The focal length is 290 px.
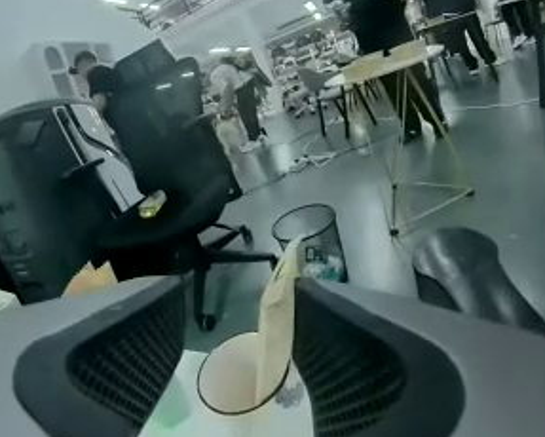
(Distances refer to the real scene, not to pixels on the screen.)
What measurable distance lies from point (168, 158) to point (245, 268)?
0.647 metres

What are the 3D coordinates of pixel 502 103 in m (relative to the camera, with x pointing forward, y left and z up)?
(1.841, -1.837, 0.772)

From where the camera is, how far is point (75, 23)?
2.257 metres

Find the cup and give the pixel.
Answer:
(245, 375)

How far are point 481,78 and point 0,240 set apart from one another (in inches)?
163.18

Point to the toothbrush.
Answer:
(280, 312)

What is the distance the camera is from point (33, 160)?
889 millimetres

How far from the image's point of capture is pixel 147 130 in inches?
48.80

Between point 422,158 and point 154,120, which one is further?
point 422,158

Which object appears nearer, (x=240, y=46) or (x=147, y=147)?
(x=147, y=147)

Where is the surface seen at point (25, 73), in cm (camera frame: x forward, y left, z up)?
(176.8, 220.7, 116.6)

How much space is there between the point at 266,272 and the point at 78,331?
128.3 cm

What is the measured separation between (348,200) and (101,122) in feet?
4.635

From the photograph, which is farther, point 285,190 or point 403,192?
point 285,190

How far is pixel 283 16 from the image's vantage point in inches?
187.90

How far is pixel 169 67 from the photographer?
1.146 metres

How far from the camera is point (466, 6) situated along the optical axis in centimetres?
231.6

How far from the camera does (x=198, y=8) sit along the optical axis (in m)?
4.886

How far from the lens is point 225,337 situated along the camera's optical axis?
3.499ft
